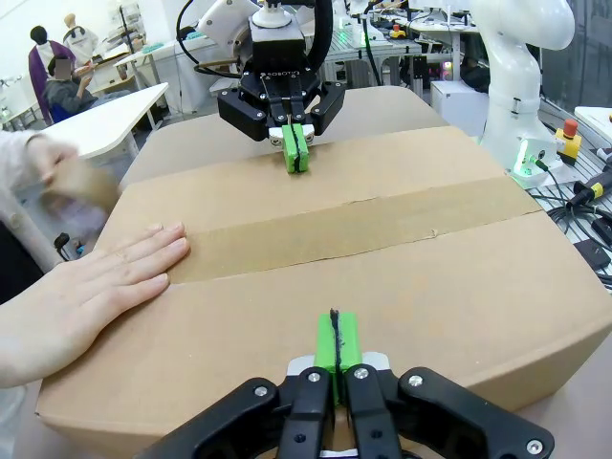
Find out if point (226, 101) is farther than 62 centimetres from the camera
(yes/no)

No.

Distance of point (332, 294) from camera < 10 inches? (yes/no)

Yes.

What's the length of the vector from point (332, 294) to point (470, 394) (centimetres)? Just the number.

10.7

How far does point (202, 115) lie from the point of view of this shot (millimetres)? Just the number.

3579

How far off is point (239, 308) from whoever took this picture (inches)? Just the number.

7.4

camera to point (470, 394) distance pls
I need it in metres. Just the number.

0.085

